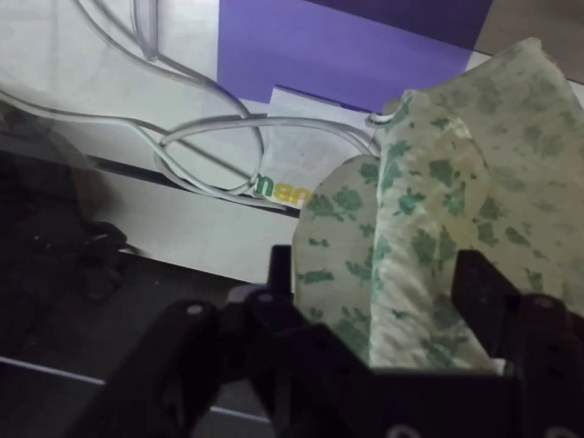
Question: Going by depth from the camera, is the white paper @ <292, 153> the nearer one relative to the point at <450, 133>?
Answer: nope

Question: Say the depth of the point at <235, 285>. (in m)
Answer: around 0.738 m

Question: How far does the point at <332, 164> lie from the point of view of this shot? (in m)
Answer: around 0.550 m

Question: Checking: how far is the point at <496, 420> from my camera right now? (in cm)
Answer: around 8.3 cm

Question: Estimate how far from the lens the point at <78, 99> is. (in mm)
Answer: around 555 mm

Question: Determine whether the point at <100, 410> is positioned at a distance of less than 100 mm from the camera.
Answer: yep

